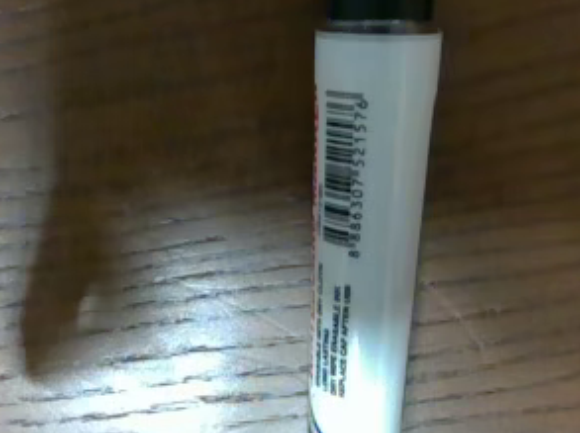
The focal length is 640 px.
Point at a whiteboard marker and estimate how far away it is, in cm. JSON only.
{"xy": [379, 40], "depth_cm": 7.7}
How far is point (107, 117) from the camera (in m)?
0.096
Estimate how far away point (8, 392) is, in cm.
11.5
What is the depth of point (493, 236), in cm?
9.9
